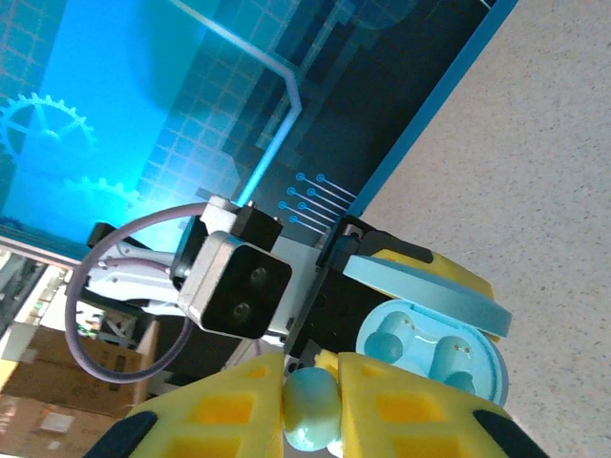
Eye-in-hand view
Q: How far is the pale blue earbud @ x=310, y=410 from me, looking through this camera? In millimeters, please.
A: 80 mm
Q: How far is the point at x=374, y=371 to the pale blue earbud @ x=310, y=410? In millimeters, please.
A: 16 mm
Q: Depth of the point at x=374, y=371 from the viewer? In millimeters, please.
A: 79 mm
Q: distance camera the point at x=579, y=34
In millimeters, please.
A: 485 mm
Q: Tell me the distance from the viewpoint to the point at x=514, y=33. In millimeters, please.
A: 589 mm
